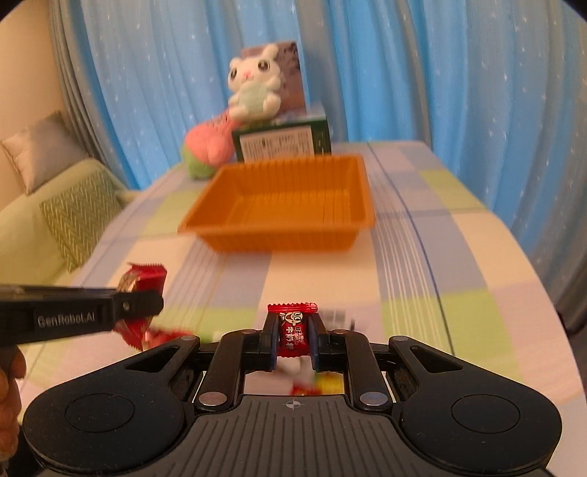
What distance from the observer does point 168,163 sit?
1206mm

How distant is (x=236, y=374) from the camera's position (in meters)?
0.068

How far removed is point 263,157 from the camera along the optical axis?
1.839 feet

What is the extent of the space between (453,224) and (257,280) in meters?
0.315

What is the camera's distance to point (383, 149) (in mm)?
661

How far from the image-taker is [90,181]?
1.055 m

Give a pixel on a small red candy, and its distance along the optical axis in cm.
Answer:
(292, 330), 12.7 cm

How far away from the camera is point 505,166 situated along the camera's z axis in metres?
0.645

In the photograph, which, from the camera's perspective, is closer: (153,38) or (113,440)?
(113,440)

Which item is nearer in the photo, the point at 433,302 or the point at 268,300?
the point at 433,302

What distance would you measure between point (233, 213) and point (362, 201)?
247mm

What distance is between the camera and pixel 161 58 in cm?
80.4

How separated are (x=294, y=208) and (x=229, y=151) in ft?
0.885

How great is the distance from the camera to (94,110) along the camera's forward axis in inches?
40.64

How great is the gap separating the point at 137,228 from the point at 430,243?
567 millimetres

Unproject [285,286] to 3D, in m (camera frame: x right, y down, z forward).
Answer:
(-0.009, 0.041, 0.347)

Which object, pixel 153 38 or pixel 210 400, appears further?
pixel 153 38

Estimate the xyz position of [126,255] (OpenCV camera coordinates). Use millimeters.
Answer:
(-320, 2, 461)
